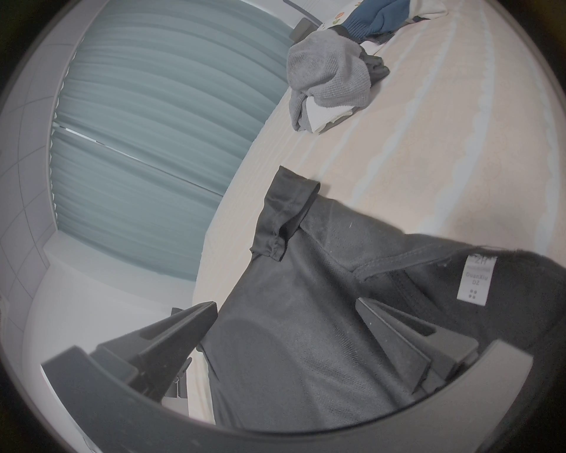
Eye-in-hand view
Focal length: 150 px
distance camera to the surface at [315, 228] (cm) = 16
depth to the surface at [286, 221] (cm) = 18
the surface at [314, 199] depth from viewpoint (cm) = 17
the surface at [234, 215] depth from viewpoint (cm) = 56
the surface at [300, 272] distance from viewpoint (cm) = 16
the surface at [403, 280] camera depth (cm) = 8
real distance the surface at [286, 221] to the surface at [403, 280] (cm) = 13
